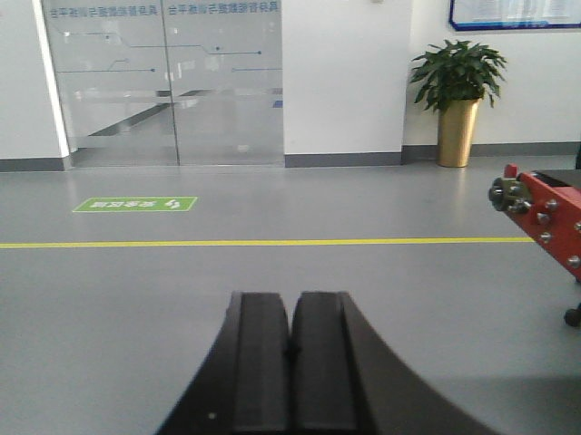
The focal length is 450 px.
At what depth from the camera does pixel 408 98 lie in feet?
11.174

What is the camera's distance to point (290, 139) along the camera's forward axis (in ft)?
11.365

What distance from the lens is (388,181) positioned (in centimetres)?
309.7

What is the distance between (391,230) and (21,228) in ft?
6.656

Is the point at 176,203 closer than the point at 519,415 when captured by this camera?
No

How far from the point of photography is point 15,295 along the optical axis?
1.863 metres

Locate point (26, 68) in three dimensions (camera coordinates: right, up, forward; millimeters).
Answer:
(-1947, 995, 3347)

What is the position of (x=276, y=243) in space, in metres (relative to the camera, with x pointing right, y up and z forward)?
(-0.076, -0.200, 2.249)

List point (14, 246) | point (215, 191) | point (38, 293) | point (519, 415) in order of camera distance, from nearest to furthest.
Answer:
1. point (519, 415)
2. point (38, 293)
3. point (14, 246)
4. point (215, 191)

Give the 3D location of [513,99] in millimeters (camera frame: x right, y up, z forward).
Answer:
(1663, 785, 3429)

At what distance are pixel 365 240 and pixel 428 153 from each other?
1.580 metres

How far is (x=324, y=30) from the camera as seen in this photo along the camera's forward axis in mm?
3201

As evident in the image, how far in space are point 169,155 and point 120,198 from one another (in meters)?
0.730

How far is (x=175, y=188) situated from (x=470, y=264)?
1.972 m

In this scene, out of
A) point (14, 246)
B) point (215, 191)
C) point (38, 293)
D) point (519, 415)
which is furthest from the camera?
point (215, 191)

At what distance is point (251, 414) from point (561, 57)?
3933 millimetres

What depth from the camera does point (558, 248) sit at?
28.43 inches

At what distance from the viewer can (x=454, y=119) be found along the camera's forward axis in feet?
10.743

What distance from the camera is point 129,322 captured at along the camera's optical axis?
65.28 inches

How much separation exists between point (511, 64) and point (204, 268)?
273.8cm

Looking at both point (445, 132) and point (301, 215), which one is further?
point (445, 132)

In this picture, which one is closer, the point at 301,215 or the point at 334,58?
the point at 301,215

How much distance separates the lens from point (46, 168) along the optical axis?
3581mm
